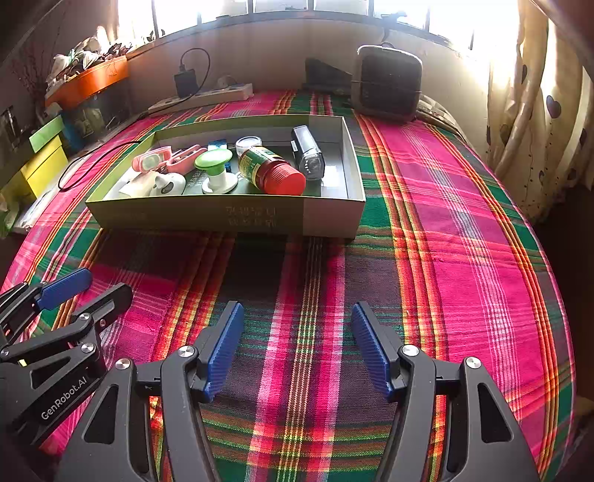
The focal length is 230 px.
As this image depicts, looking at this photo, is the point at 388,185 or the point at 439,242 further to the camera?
the point at 388,185

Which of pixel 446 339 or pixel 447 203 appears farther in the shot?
pixel 447 203

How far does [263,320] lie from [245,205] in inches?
2.77

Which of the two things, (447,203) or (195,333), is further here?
(447,203)

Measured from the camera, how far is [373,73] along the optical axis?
0.873 ft

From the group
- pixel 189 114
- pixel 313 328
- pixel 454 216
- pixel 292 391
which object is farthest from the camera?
pixel 189 114

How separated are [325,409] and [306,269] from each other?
0.084m

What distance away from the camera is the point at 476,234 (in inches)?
6.34

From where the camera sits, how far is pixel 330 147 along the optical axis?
23.4cm

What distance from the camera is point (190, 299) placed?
0.428 feet

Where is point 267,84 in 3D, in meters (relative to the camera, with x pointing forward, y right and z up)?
(0.452, -0.067, 0.404)

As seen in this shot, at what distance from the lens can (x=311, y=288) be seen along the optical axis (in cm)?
13.5

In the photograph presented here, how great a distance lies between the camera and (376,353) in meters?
0.075

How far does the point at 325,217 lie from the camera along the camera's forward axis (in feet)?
0.469

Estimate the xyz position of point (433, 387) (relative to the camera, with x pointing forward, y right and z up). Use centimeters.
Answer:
(5.1, 4.2, -4.2)

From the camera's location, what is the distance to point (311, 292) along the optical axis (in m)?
0.134

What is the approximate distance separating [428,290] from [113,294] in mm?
202

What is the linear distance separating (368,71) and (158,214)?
35.5 cm

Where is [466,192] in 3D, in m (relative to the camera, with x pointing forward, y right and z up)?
(0.202, 0.196, 0.065)

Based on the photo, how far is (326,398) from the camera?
3.78 inches

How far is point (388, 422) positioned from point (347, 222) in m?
0.123

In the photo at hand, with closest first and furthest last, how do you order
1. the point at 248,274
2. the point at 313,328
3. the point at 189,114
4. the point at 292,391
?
the point at 292,391
the point at 313,328
the point at 248,274
the point at 189,114

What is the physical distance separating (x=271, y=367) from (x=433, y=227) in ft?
0.528
